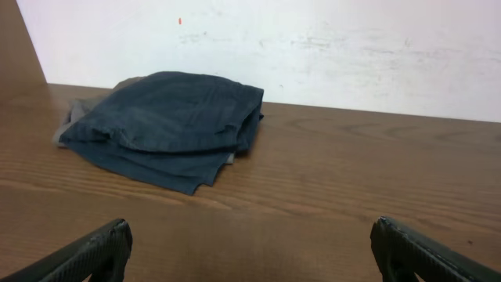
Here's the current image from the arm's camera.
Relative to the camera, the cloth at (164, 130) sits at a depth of thirty-seven centimetres.
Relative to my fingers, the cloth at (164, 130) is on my left.
